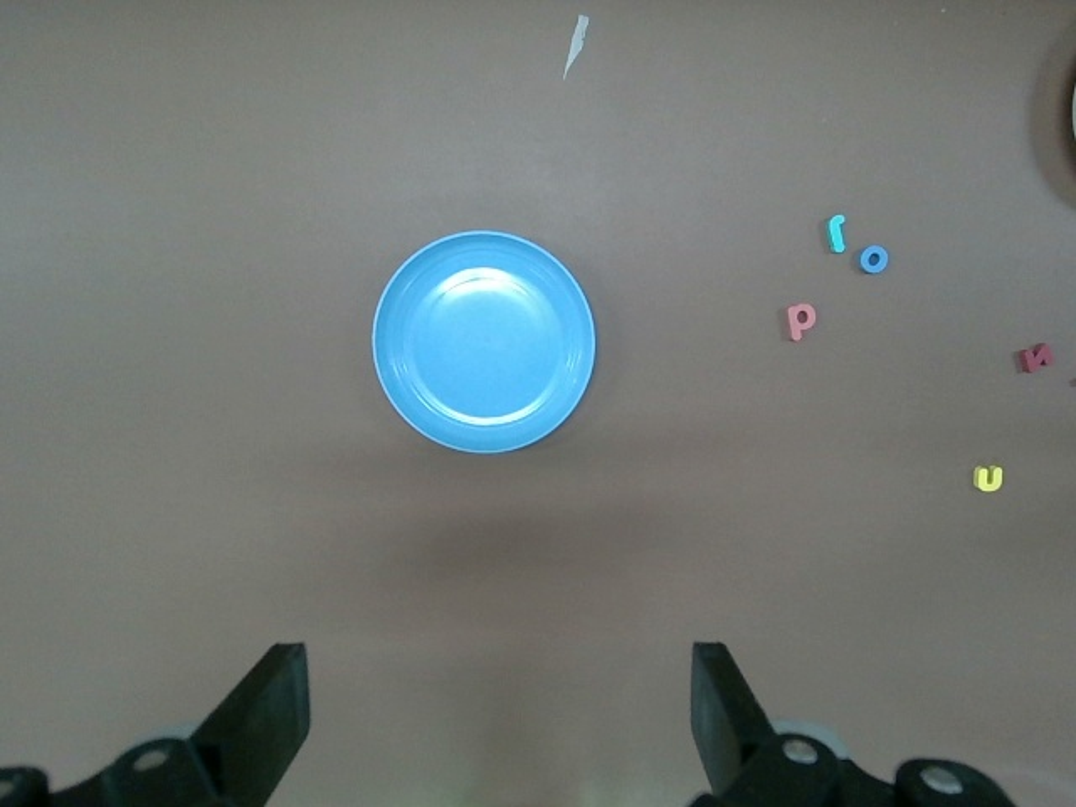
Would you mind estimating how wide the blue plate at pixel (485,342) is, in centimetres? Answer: 20.0cm
